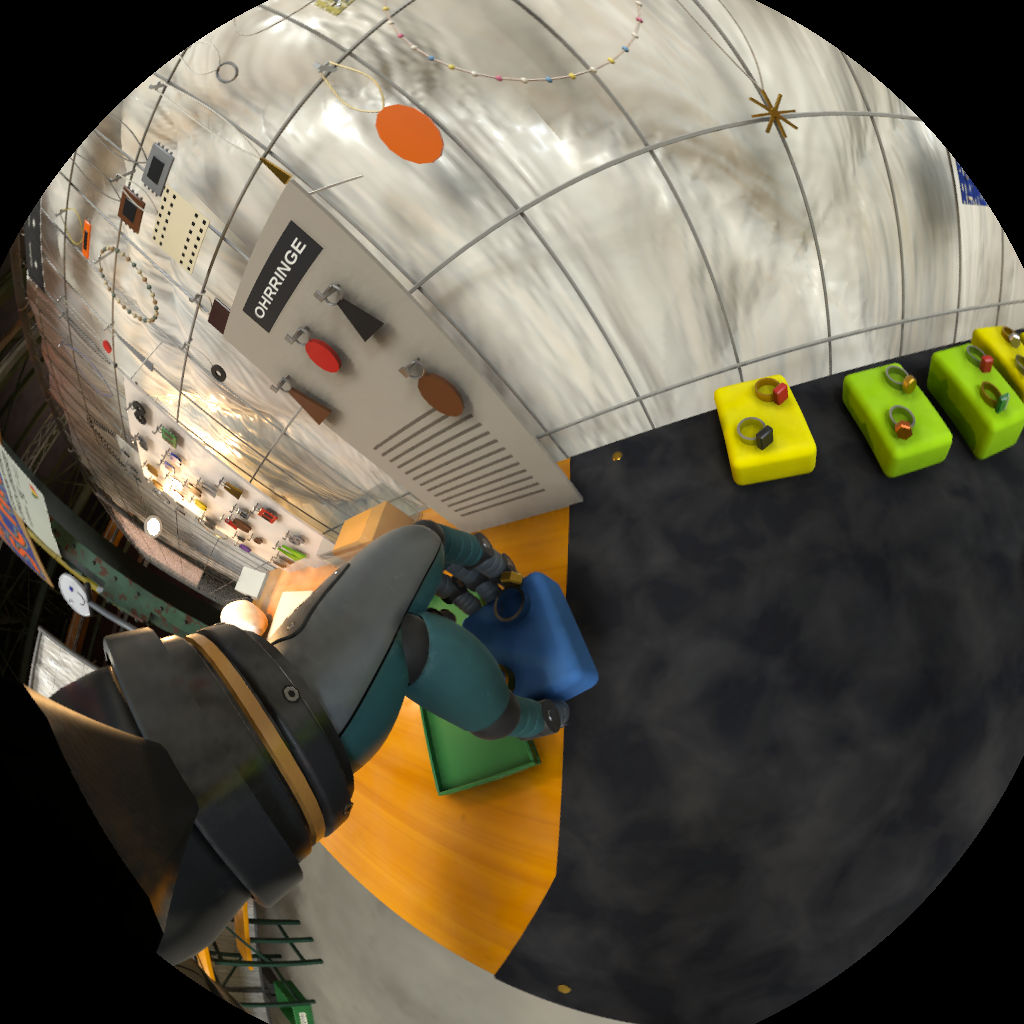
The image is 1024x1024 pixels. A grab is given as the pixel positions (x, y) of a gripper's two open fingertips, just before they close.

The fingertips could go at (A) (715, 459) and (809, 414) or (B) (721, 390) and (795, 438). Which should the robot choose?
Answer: A

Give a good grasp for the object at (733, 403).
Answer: [[711, 442], [812, 420]]

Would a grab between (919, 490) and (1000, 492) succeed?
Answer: No

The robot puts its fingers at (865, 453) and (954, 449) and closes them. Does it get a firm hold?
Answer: Yes

